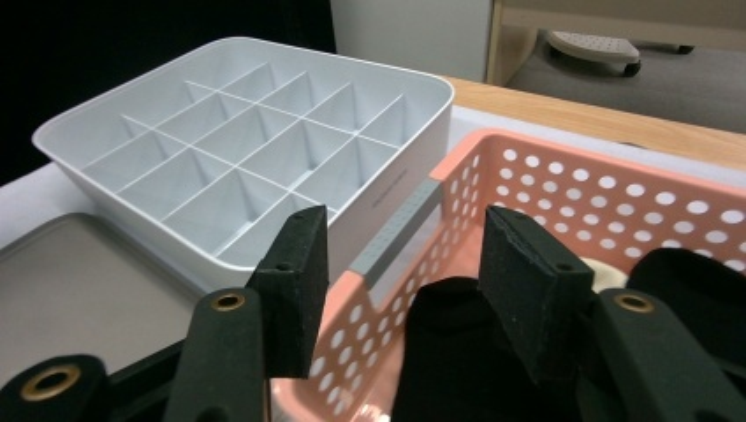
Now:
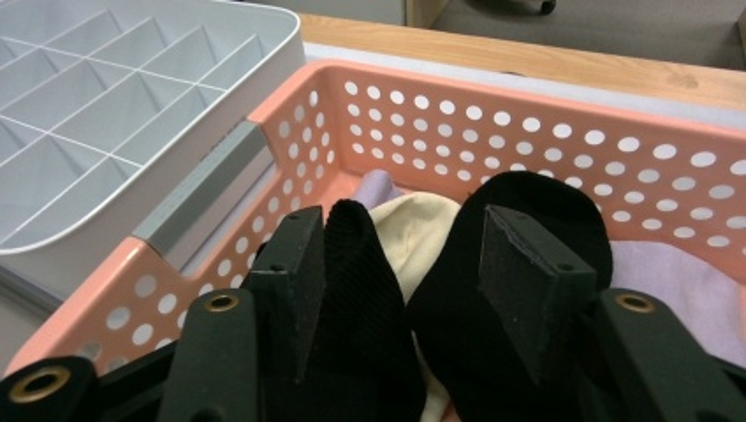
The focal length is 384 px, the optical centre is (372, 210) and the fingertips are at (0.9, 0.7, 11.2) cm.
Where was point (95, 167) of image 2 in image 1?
[281, 201]
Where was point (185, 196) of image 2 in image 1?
[390, 240]
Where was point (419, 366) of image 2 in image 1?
out of view
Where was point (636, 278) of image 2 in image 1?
out of view
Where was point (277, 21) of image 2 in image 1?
[428, 86]
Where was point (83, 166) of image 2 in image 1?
[256, 197]
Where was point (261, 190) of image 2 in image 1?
[428, 239]
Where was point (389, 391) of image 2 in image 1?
out of view
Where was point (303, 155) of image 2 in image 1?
[459, 210]
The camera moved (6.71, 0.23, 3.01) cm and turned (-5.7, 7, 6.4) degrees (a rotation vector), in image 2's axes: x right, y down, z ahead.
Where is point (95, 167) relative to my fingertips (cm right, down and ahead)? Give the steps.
Same point in image 1: (281, 201)
Lens distortion: small
With the camera's turn undone = (281, 201) rotated by (5.7, -7, -6.4) degrees = (226, 175)
Parallax in x = 226 - 95 = 131 px
Pixels from centre = 226 - 372 = -146 px
Depth = (focal length * move right - pixels from centre * move ahead) / parallax = (384 * 6.71 - (-146) * 3.01) / 131 = (2576.64 - (-439.46)) / 131 = 3016.1 / 131 = 23.0 cm
Right of the camera = (x - centre x) * depth / focal length = (95 - 372) * 23.0 / 384 = -16.6 cm
Down from the camera = (y - centre y) * depth / focal length = (167 - 210) * 23.0 / 384 = -2.6 cm
Offset = (right, down, depth) - fingertips = (-16.6, -2.6, 23.0) - (0.9, 0.7, 11.2) = (-17.5, -3.3, 11.8) cm
Between the fingers? no
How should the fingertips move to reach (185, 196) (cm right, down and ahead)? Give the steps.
Same point in image 1: (390, 240)
Lens distortion: small
With the camera's turn undone = (390, 240) rotated by (5.7, -7, -6.4) degrees = (344, 202)
Parallax in x = 344 - 185 = 159 px
Pixels from centre = 344 - 372 = -28 px
Depth = (focal length * move right - pixels from centre * move ahead) / parallax = (384 * 6.71 - (-28) * 3.01) / 159 = (2576.64 - (-84.28)) / 159 = 2660.92 / 159 = 16.7 cm
Right of the camera = (x - centre x) * depth / focal length = (185 - 372) * 16.7 / 384 = -8.1 cm
Down from the camera = (y - centre y) * depth / focal length = (196 - 210) * 16.7 / 384 = -0.6 cm
Offset = (right, down, depth) - fingertips = (-8.1, -0.6, 16.7) - (0.9, 0.7, 11.2) = (-9.0, -1.3, 5.5) cm
Between the fingers? no
